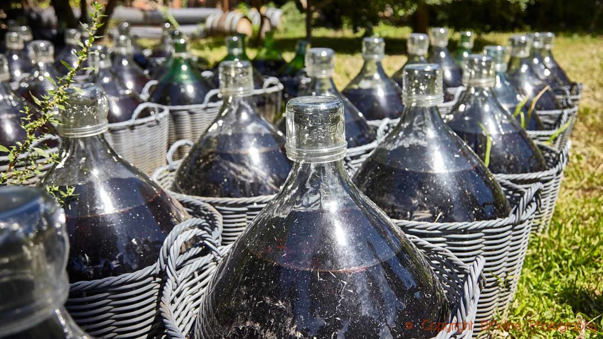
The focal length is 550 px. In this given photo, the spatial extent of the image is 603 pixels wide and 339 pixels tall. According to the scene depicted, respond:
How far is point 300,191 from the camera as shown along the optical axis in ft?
2.92

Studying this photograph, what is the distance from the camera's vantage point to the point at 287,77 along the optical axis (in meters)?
3.37

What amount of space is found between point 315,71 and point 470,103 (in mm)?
537

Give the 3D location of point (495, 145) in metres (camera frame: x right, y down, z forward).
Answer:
(0.61, -0.07, 1.73)

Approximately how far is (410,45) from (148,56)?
287 centimetres

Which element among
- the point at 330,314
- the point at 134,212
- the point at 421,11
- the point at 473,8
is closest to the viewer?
the point at 330,314

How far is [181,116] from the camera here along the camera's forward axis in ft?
9.18

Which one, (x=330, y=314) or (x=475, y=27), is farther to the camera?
(x=475, y=27)

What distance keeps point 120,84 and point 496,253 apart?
6.10 ft

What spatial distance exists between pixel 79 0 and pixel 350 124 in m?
1.30

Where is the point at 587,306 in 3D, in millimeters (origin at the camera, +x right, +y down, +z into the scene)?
(934, 449, 1804)

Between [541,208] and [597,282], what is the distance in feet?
1.04

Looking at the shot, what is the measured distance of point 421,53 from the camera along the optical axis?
2.60m

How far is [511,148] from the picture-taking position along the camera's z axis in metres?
1.74

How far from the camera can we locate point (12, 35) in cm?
308

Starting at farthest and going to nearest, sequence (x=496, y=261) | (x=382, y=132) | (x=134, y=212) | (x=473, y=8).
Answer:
(x=473, y=8) → (x=382, y=132) → (x=496, y=261) → (x=134, y=212)

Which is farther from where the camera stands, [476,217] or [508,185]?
[508,185]

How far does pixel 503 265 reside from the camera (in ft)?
4.69

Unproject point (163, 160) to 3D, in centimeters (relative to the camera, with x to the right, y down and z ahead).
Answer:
(-68, -5, 274)

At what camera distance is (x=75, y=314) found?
1.03 meters

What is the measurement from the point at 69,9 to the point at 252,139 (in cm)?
619

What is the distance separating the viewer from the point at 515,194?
64.7 inches

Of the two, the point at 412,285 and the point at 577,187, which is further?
the point at 577,187
